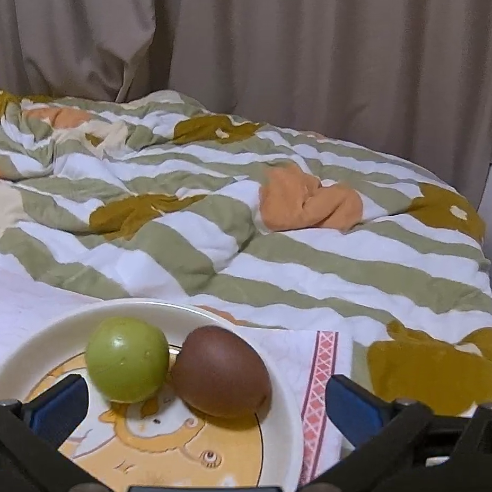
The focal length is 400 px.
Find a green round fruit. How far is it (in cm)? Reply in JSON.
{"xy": [126, 356], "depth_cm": 22.9}
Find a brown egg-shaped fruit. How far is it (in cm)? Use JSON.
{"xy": [218, 375], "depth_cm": 22.9}
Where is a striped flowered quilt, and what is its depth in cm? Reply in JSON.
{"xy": [162, 198], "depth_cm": 78.8}
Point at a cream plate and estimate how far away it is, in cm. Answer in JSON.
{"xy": [156, 441], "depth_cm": 23.3}
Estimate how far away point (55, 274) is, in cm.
58.8
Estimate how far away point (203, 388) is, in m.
0.230
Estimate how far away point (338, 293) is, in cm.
60.5
